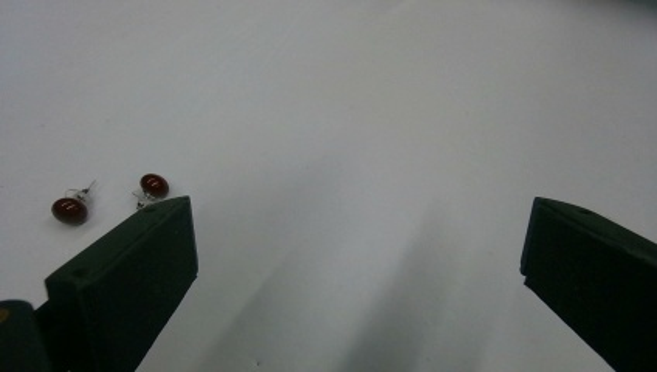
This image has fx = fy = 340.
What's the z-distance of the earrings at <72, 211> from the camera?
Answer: Looks like 0.126 m.
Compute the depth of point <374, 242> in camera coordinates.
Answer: The depth is 0.144 m.
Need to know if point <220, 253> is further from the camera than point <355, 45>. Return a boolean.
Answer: false
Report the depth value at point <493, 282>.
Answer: The camera is 0.139 m from point <493, 282>.
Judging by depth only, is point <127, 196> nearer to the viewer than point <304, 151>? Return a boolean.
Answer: true
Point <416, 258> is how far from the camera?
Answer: Around 0.142 m.
